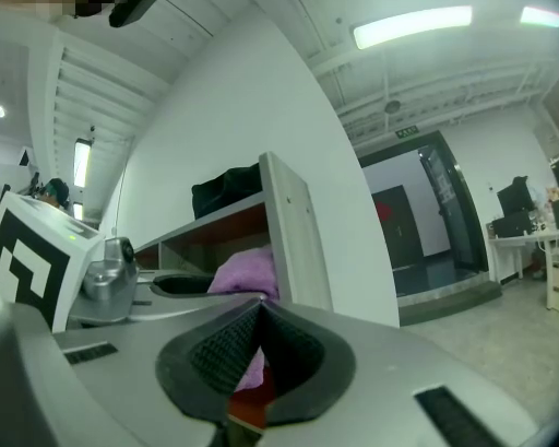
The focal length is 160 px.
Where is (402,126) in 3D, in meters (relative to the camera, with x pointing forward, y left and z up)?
(2.040, -1.947, 1.464)

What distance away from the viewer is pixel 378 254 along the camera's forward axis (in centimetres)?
22.1

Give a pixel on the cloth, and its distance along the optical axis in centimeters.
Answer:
(250, 270), 12.9 centimeters

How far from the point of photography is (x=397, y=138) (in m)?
2.27

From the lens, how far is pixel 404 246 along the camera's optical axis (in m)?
2.74

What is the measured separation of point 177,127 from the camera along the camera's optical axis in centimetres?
66.2

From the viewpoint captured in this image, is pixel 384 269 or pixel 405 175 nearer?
pixel 384 269

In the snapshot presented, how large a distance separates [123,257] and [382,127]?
3.06 meters

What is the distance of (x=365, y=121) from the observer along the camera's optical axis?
202.5 cm

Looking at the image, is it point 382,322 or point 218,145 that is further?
point 218,145

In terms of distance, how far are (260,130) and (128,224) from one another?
119.8 cm

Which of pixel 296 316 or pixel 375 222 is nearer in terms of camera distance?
pixel 296 316

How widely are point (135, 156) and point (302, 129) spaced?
169.3cm

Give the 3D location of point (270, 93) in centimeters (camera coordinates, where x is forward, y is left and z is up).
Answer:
(36.8, 1.7, 34.7)

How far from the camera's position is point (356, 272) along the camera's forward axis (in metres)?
0.23

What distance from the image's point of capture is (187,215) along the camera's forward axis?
471mm

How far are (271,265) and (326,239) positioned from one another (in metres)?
0.14

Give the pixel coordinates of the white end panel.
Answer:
(295,237)

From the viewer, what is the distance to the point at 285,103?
339 millimetres
